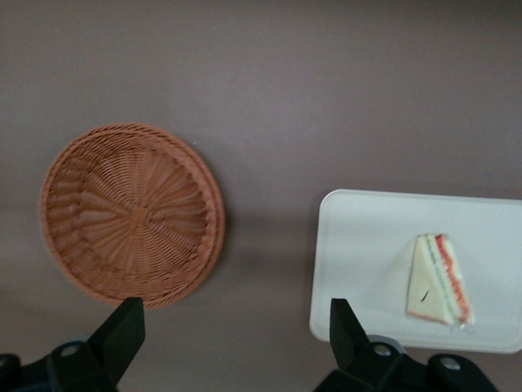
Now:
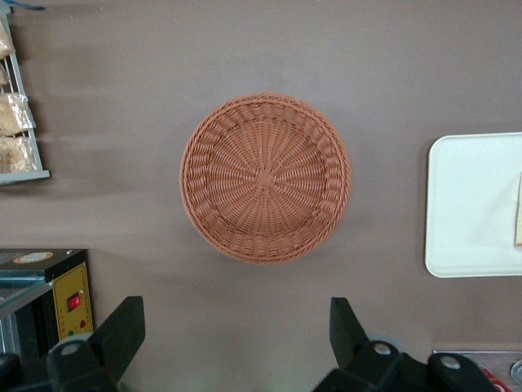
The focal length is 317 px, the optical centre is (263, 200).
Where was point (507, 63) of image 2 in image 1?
[406, 120]
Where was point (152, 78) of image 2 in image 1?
[27, 91]
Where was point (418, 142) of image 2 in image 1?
[310, 192]
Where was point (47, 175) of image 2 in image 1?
out of view
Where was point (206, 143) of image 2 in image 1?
[76, 169]
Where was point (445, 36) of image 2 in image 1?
[345, 83]
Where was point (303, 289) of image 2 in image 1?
[178, 337]
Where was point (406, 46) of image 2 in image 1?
[303, 88]
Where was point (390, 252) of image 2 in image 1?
[274, 307]
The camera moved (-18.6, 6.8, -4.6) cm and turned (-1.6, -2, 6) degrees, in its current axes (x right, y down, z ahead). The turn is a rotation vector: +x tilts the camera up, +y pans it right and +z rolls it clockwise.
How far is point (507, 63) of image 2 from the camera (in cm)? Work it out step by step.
Match in image 1: (406, 120)
Lens distortion: small
With the camera's turn undone = (406, 120) rotated by (1.6, 2, -6) degrees = (411, 94)
Parallax in x = 411 - 507 = -96 px
Pixels from centre = 411 - 263 = 148 px
Depth = (focal length × move right - pixels from centre × move ahead) / parallax = (317 × (-18.6) - 148 × (-4.6)) / (-96) = (-5896.2 - (-680.8)) / (-96) = -5215.4 / (-96) = 54.3 cm
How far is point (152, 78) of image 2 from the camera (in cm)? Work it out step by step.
Match in image 1: (27, 91)
Lens distortion: small
With the camera's turn undone = (27, 91) rotated by (1.6, 2, -6) degrees = (32, 108)
Parallax in x = 32 - 152 = -120 px
Pixels from centre = 32 - 263 = -231 px
Depth = (focal length × move right - pixels from centre × move ahead) / parallax = (317 × (-18.6) - (-231) × (-4.6)) / (-120) = (-5896.2 - 1062.6) / (-120) = -6958.8 / (-120) = 58.0 cm
